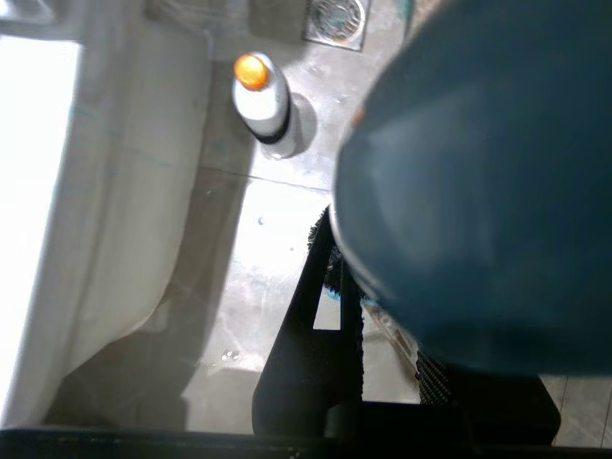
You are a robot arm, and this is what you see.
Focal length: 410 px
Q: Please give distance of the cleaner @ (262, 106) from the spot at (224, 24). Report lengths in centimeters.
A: 31.9 centimeters
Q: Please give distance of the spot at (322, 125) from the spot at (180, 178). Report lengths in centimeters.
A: 24.2 centimeters
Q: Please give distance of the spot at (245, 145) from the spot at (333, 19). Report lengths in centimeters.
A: 25.5 centimeters
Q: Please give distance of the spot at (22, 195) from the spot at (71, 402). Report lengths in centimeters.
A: 56.1 centimeters
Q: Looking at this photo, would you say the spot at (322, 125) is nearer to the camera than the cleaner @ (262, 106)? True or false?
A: false
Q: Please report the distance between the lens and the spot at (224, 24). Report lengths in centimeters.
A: 68.8 centimeters
